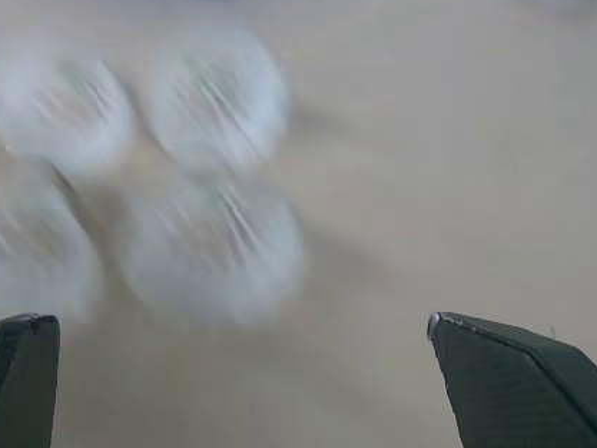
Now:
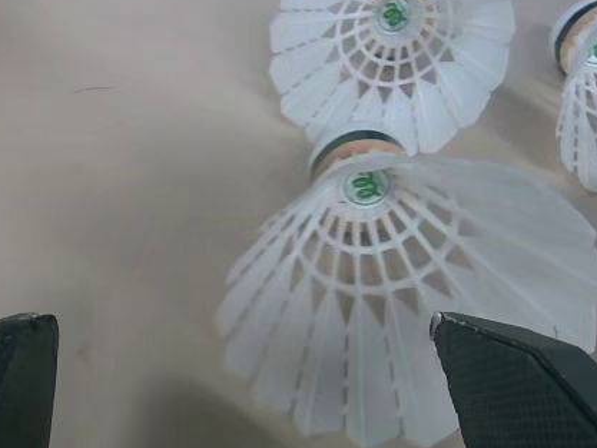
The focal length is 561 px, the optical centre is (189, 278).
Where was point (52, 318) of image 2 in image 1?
on the gripper
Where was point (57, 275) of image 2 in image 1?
out of view
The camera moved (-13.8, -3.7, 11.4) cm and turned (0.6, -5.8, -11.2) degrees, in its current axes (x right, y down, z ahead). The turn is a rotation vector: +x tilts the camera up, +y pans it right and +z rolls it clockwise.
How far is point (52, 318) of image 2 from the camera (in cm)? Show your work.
In image 1: it moves with the camera, so can't triangulate
Estimated depth ~ 9.5 cm
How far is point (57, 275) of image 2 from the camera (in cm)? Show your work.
In image 1: out of view, so can't triangulate
Estimated depth ~ 13.3 cm
